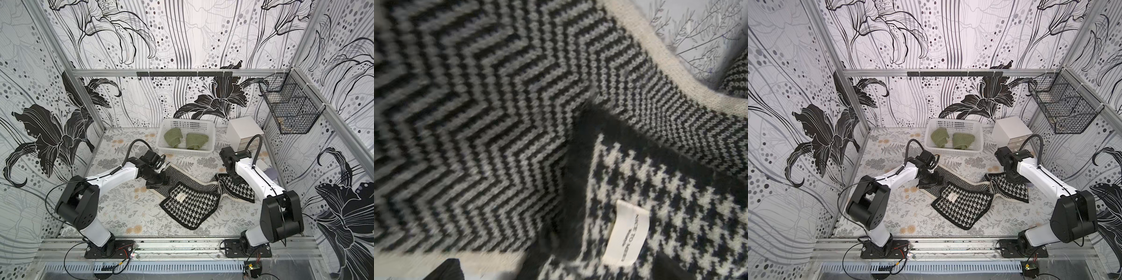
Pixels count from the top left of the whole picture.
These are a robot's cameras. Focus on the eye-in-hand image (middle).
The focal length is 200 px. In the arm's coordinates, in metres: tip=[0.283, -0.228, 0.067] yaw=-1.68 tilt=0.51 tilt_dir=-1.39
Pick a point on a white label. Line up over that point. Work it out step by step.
White label: pixel (625, 235)
Where the gripper would land: (515, 203)
Error right in the image ≈ 0.081 m
Error up in the image ≈ -0.036 m
Image right, in the arm's axes = (cos(yaw), sin(yaw)) = (cos(-1.68), sin(-1.68)) = (-0.109, -0.994)
Image up, in the arm's axes = (-sin(yaw), cos(yaw)) = (0.994, -0.109)
Move = error right × image right + error up × image up = 0.081 × (-0.109, -0.994) + (-0.036) × (0.994, -0.109) = (-0.045, -0.077) m
New position = tip + move = (0.283, -0.228) + (-0.045, -0.077) = (0.238, -0.305) m
Length of the move = √((-0.045)² + (-0.077)²) = 0.089 m
Lined up already (within 0.02 m)? 0.089 ≥ 0.02, so no
